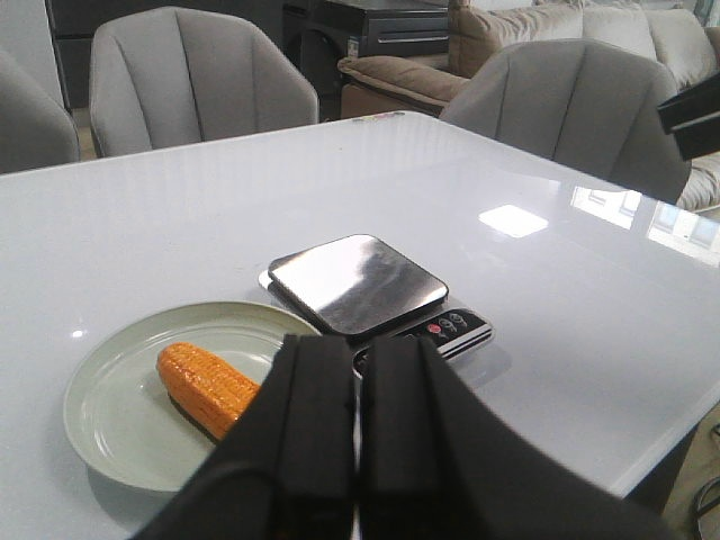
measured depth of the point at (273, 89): 1243 mm.
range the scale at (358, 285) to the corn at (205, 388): 186 mm.
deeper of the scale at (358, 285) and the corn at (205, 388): The scale.
